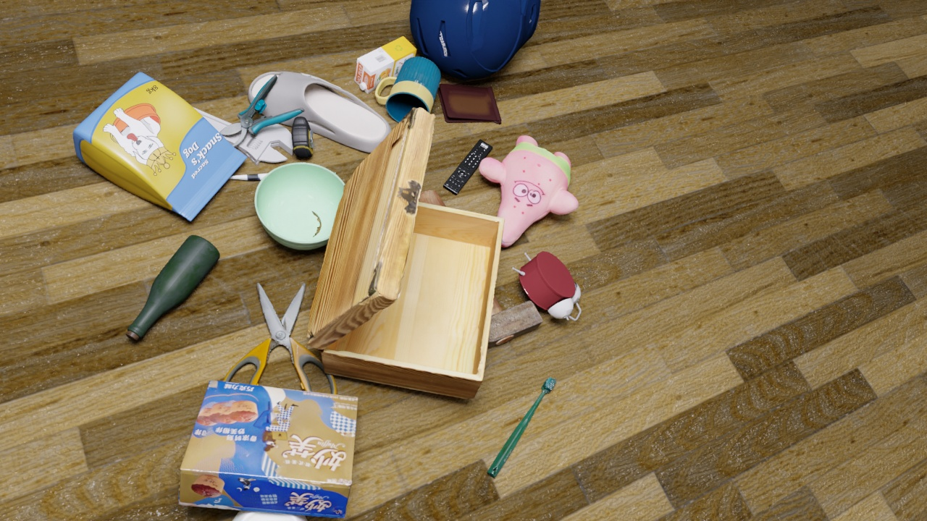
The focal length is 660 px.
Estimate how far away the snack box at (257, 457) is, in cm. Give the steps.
Edge pixels: (183, 456), (353, 471)
Physical span across the view ~ 22.3 cm
Span in pixels = sqrt((353 - 183)**2 + (471 - 456)**2) = 171 px
Depth = focal length * physical span / span in pixels = 660 * 22.3 / 171 = 86.1 cm
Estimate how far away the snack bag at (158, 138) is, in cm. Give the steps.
Edge pixels: (102, 103), (211, 198)
Physical span across the view ~ 23.1 cm
Span in pixels = sqrt((211 - 102)**2 + (198 - 103)**2) = 145 px
Depth = focal length * physical span / span in pixels = 660 * 23.1 / 145 = 105.1 cm
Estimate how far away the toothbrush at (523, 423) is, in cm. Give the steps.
Edge pixels: (553, 378), (490, 476)
Physical span across the view ~ 18.0 cm
Span in pixels = sqrt((553 - 490)**2 + (476 - 378)**2) = 117 px
Depth = focal length * physical span / span in pixels = 660 * 18.0 / 117 = 101.5 cm
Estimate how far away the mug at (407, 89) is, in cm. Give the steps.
Edge pixels: (387, 111), (438, 68)
Physical span across the view ~ 12.7 cm
Span in pixels = sqrt((438 - 387)**2 + (111 - 68)**2) = 67 px
Depth = focal length * physical span / span in pixels = 660 * 12.7 / 67 = 125.1 cm
